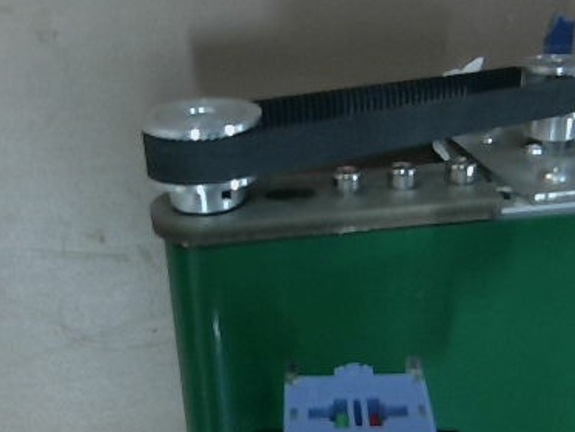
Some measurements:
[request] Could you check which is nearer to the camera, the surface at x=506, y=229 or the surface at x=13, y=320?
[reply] surface at x=506, y=229
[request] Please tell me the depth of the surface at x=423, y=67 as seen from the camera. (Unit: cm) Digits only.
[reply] 22.9
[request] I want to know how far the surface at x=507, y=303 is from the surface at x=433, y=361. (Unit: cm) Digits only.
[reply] 2.4
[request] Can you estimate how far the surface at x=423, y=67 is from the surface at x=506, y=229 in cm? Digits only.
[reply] 7.7
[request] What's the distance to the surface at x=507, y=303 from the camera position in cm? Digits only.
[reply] 18.0
